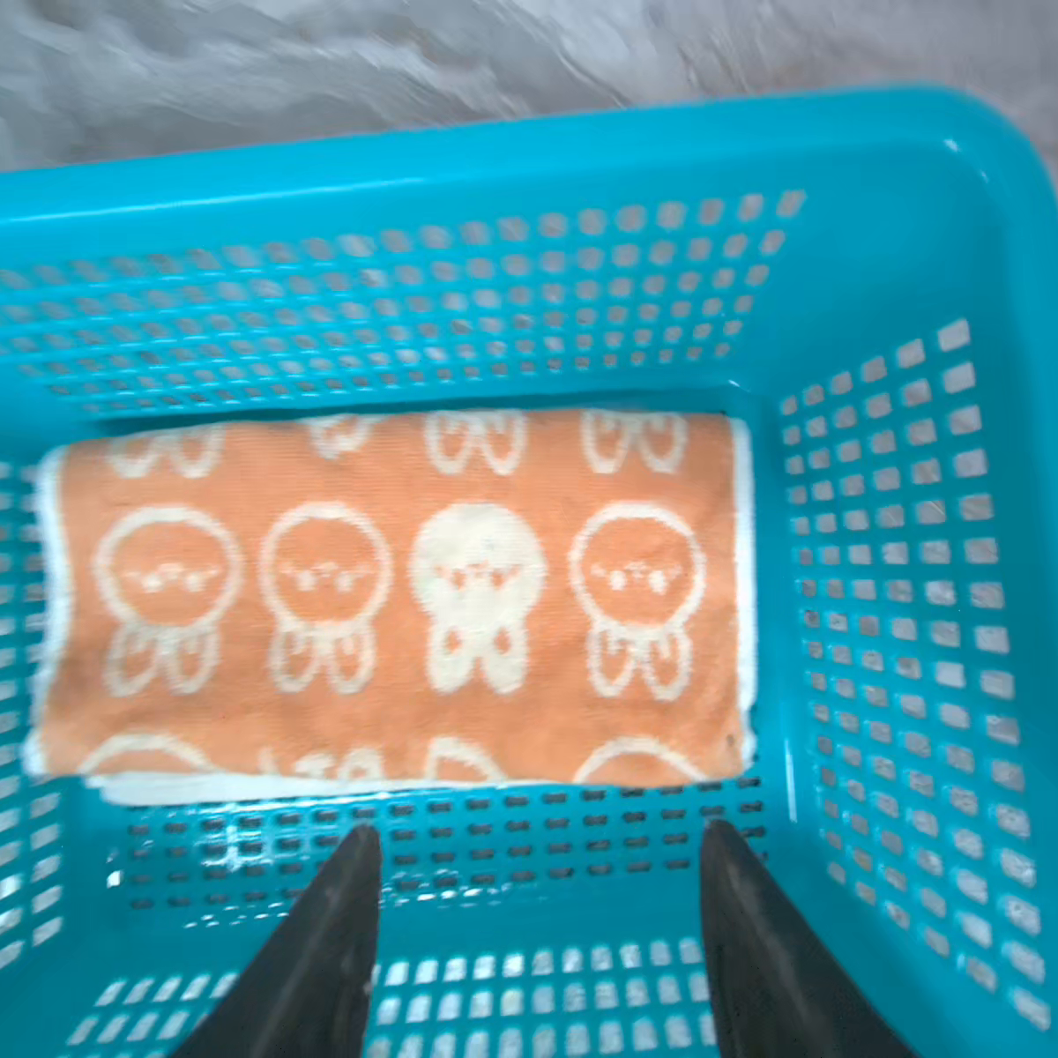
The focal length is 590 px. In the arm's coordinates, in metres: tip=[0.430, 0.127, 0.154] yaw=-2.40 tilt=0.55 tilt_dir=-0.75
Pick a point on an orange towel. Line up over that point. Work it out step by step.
Orange towel: pixel (391, 597)
Going straight down, the gripper lands at: (551, 696)
Offset right in the picture ≈ -0.060 m
Offset up in the picture ≈ 0.034 m
Picture right, in the arm's axes = (cos(yaw), sin(yaw)) = (cos(-2.40), sin(-2.40)) = (-0.737, -0.675)
Picture up, in the arm's axes = (-sin(yaw), cos(yaw)) = (0.675, -0.737)
Move = offset right × picture right + offset up × picture up = -0.060 × (-0.737, -0.675) + 0.034 × (0.675, -0.737) = (0.067, 0.015) m
Target = tip + move = (0.430, 0.127) + (0.067, 0.015) = (0.497, 0.142) m
Distance to move = √(0.067² + 0.015²) = 0.069 m
Lined up before moving (within 0.02 m)? 0.069 ≥ 0.02, so no
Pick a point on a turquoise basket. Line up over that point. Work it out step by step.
Turquoise basket: pixel (373, 156)
Going straight down, the gripper lands at: (551, 696)
Offset right in the picture ≈ -0.040 m
Offset up in the picture ≈ 0.136 m
Picture right, in the arm's axes = (cos(yaw), sin(yaw)) = (cos(-2.40), sin(-2.40)) = (-0.737, -0.675)
Picture up, in the arm's axes = (-sin(yaw), cos(yaw)) = (0.675, -0.737)
Move = offset right × picture right + offset up × picture up = -0.040 × (-0.737, -0.675) + 0.136 × (0.675, -0.737) = (0.121, -0.073) m
Target = tip + move = (0.430, 0.127) + (0.121, -0.073) = (0.551, 0.054) m
Distance to move = √(0.121² + (-0.073)²) = 0.141 m
Lined up before moving (within 0.02 m)? 0.141 ≥ 0.02, so no
